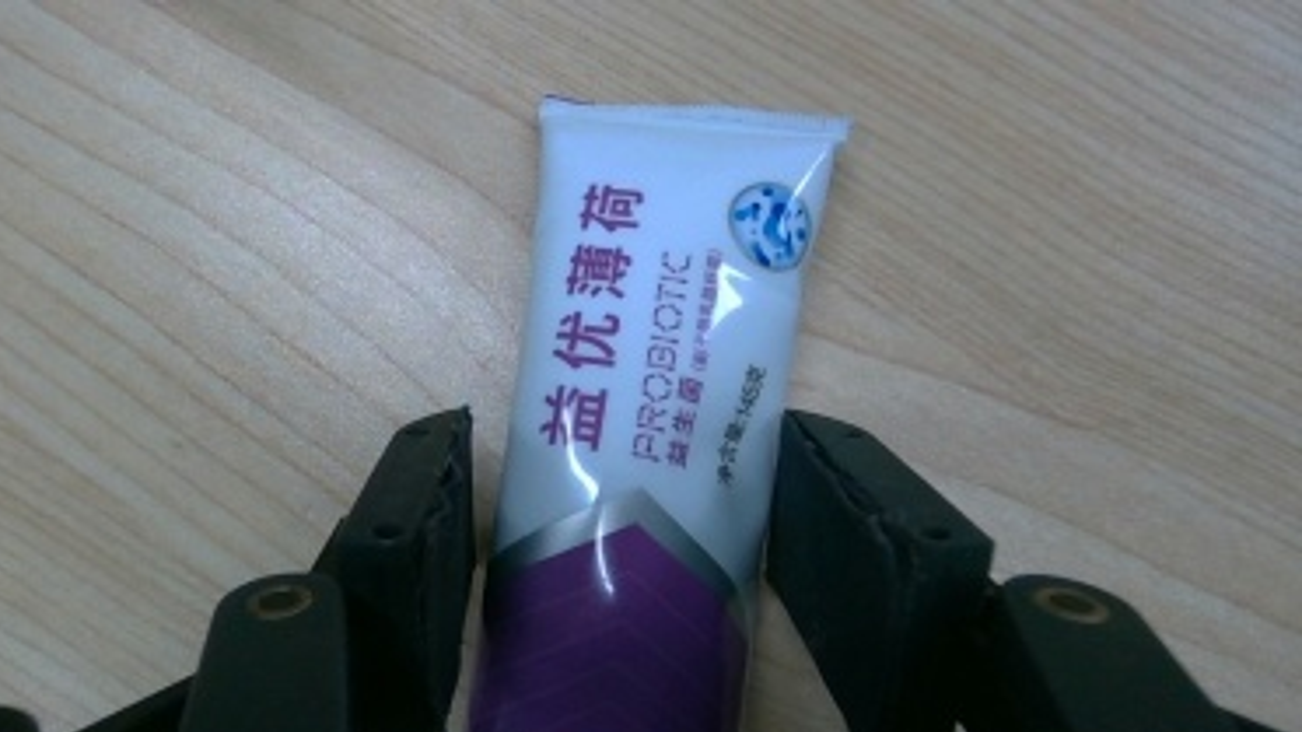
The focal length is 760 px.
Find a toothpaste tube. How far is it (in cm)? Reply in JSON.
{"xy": [680, 187], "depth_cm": 10.5}
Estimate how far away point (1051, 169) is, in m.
0.118
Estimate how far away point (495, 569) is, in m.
0.089
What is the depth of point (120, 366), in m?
0.120
